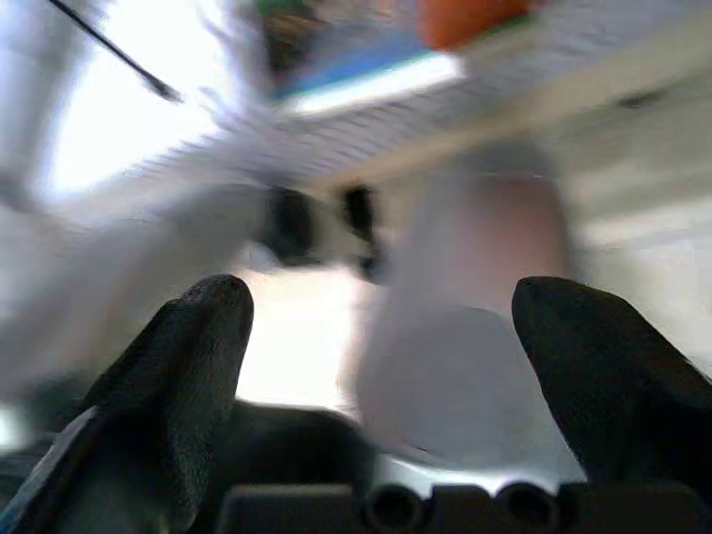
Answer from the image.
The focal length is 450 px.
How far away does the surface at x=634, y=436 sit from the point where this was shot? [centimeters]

approximately 6.5cm

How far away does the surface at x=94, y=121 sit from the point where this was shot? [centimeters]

approximately 39.9cm

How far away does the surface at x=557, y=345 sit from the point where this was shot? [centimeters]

approximately 8.5cm

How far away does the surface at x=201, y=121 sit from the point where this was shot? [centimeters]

approximately 37.6cm

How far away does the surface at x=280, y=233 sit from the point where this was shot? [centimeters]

approximately 45.7cm

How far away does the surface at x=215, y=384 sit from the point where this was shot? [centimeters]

approximately 7.9cm

